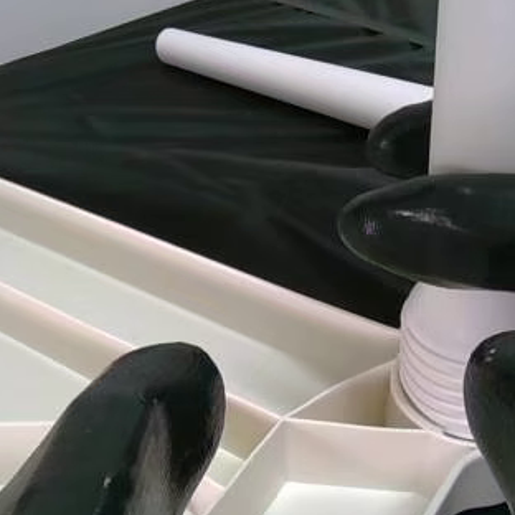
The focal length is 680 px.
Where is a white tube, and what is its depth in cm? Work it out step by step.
Location: (345, 94)
Edge pixels: (286, 101), (296, 56)
Size in the image = sqrt((296 - 286)^2 + (101 - 56)^2) = 46 px
Physical size: about 2.8 cm
Depth = focal length * physical size / size in the image = 680 * 2.8 / 46 = 41.4 cm
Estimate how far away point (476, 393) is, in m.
0.099
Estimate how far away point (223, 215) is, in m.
0.322
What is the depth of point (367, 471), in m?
0.191
